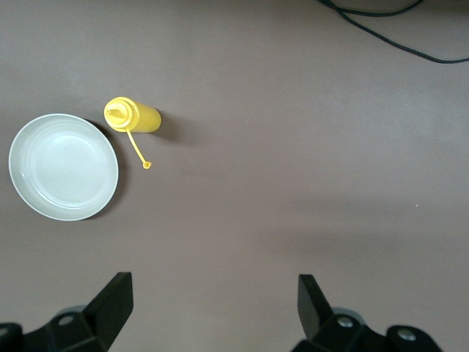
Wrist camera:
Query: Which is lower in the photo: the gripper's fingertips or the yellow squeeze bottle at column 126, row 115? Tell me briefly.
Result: In the photo, the gripper's fingertips appear lower than the yellow squeeze bottle at column 126, row 115.
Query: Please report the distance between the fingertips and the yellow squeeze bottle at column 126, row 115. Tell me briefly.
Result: That's about 0.302 meters.
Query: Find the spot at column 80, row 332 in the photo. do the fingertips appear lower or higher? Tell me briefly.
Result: In the photo, the fingertips appear higher than the spot at column 80, row 332.
